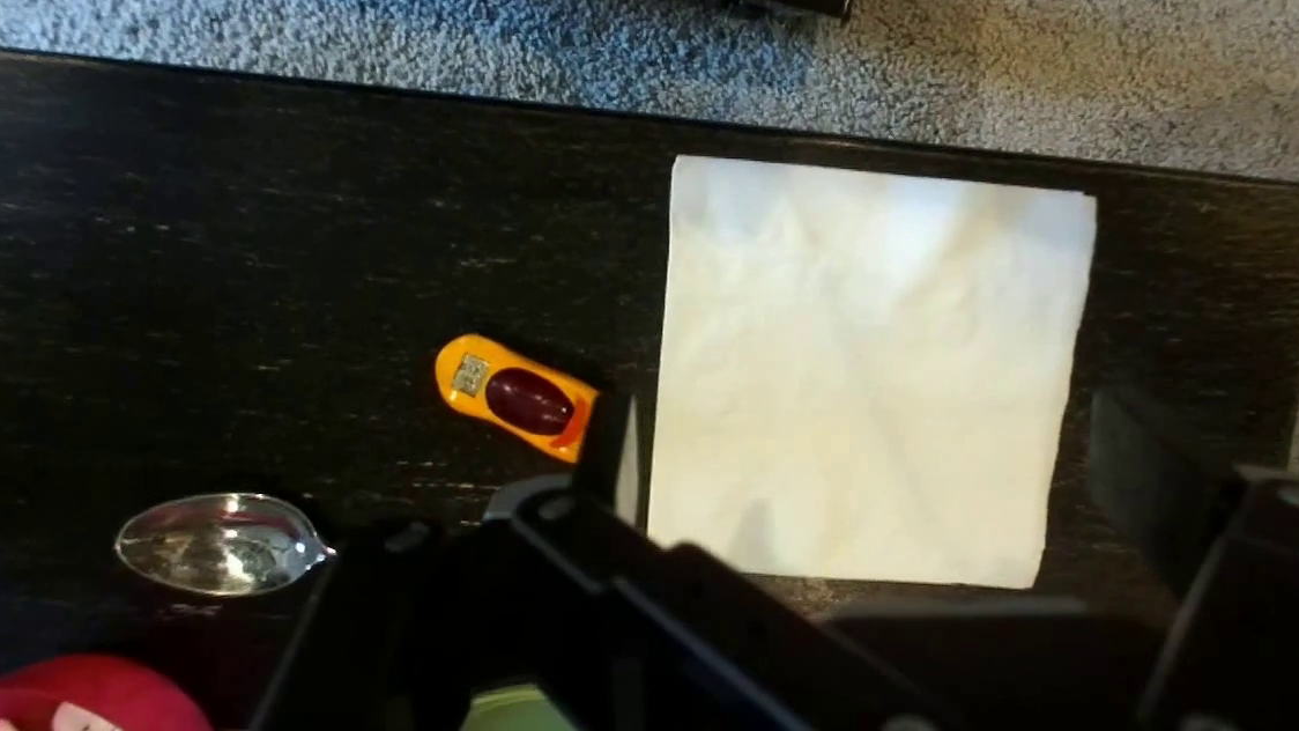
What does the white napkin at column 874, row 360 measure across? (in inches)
approx. 6.5 inches
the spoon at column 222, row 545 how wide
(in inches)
approx. 1.6 inches
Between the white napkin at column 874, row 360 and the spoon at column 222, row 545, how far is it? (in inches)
approx. 10.5 inches
